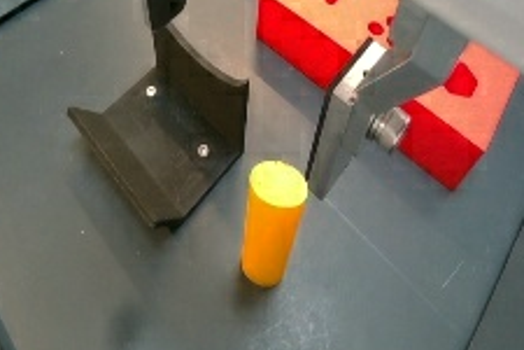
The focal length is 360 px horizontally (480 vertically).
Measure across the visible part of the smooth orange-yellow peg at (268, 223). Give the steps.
Actual size ≈ 3.1 cm
Edges: (248, 221), (296, 226)
Size in pixels = sqrt((296 - 248)^2 + (226 - 221)^2) = 48 px
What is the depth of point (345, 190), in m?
0.328
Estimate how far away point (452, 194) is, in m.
0.327
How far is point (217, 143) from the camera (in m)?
0.340
